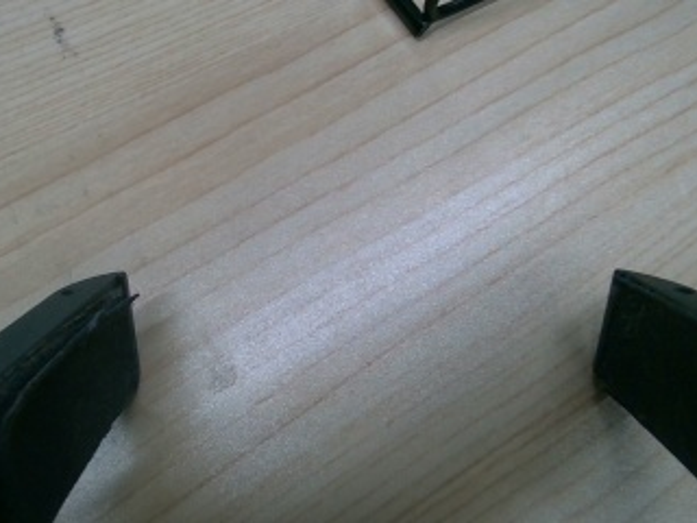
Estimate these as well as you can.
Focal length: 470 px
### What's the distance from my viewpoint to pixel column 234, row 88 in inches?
5

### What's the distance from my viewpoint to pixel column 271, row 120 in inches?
5

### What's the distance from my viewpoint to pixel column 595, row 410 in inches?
4

